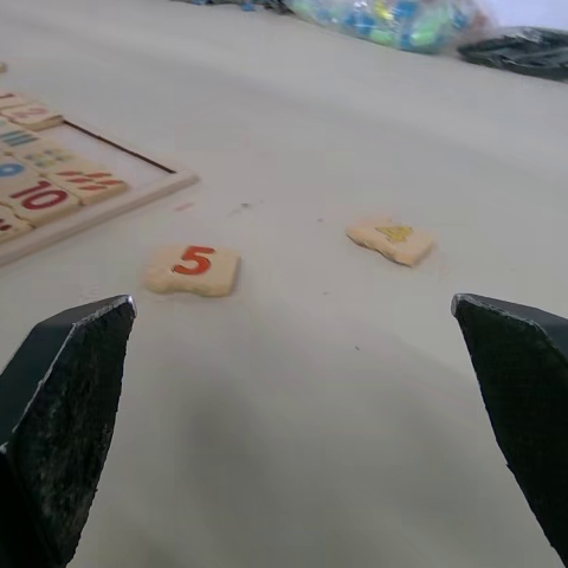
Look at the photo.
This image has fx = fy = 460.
How long is the tile at (204, 271) physically (cm)? A rough figure will do. Just the number. -> 4
Estimate the distance between the camera and the tile at (204, 271). Use cm. A rough figure will do. Just the number. -> 19
